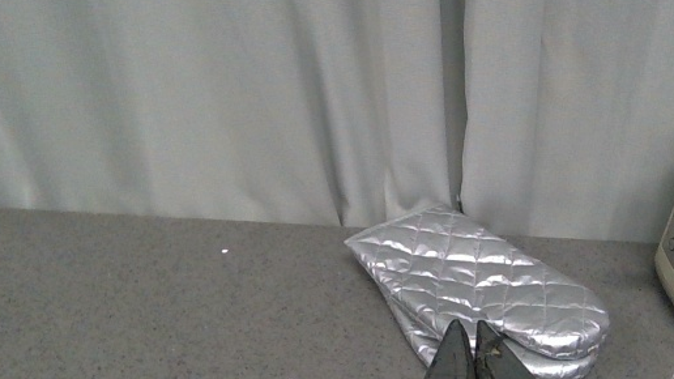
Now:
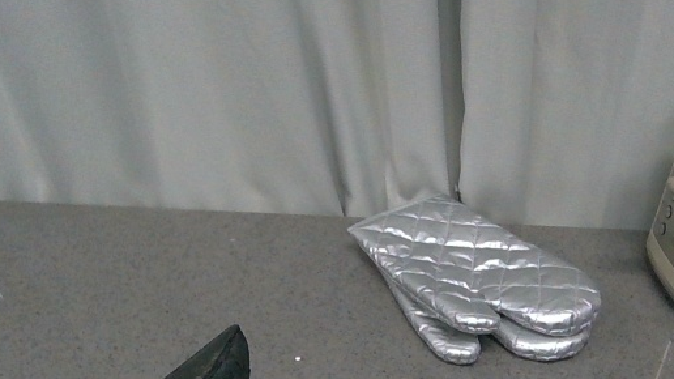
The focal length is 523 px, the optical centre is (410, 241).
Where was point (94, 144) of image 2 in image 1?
[82, 150]
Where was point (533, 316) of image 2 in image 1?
[538, 339]
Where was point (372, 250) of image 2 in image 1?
[370, 264]
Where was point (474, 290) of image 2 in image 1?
[477, 309]
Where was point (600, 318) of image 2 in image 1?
[607, 339]
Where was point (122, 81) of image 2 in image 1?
[110, 85]
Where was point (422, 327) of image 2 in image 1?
[421, 348]
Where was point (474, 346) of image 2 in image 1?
hidden
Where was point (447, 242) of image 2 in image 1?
[448, 256]
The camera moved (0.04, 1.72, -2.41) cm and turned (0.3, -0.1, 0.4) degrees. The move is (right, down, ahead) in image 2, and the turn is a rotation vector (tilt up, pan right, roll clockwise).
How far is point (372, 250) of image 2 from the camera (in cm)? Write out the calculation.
Match in image 1: (370, 264)
Lens distortion: small
Corrected for the turn = (370, 264) rotated by (-0.3, 0.1, -0.4) degrees = (371, 267)
Shift in y = 267 - 250 = 17 px
Pixels from centre = 267 - 241 = 26 px
Depth = (focal length * move down - pixels from centre * move ahead) / shift = (523 * 1.72 - 26 * (-2.41)) / 17 = (899.56 - (-62.66)) / 17 = 962.22 / 17 = 56.6 cm
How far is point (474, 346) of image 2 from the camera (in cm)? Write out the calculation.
Match in image 1: hidden, so can't triangulate
Estimated depth ~ 47.6 cm
